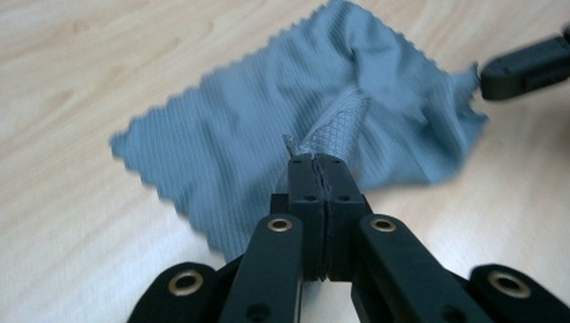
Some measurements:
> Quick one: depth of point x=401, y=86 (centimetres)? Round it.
The range from the camera to point x=401, y=86 is 22 cm.
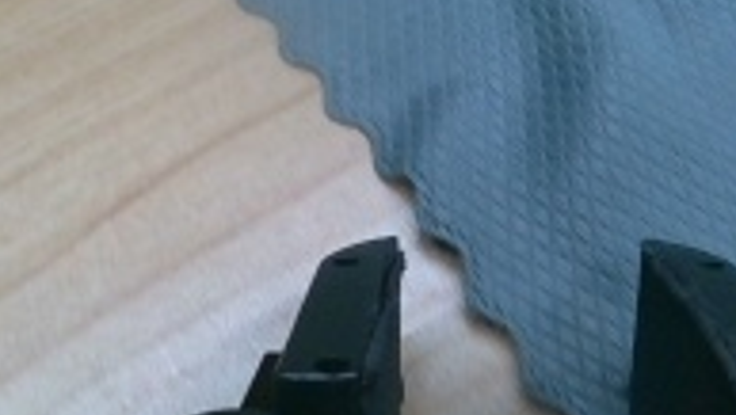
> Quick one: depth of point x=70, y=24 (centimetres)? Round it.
The range from the camera to point x=70, y=24 is 14 cm.
